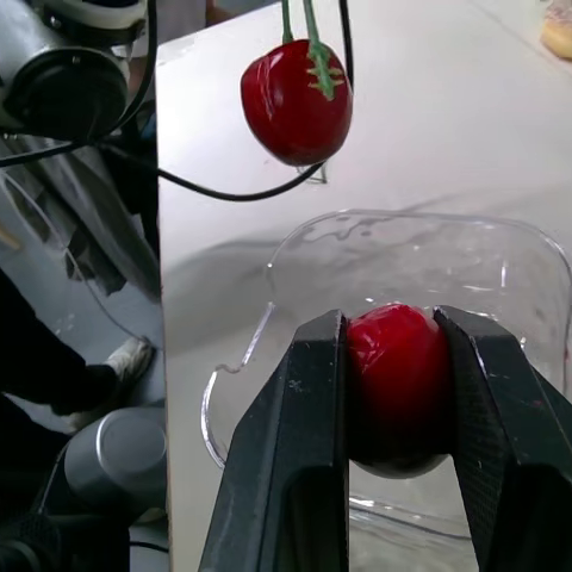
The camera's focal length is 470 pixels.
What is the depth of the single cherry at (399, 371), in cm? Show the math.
Real size ≈ 3.1 cm
Opposite edges: (399, 304), (401, 477)
Size in pixels = √((401 − 399)² + (477 − 304)²) = 173 px
Distance from the camera = focal length × real size ÷ size in pixels = 470 × 3.1 ÷ 173 = 8.4 cm
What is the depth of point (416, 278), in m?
0.311
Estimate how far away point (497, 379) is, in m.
0.067
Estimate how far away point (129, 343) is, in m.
1.256
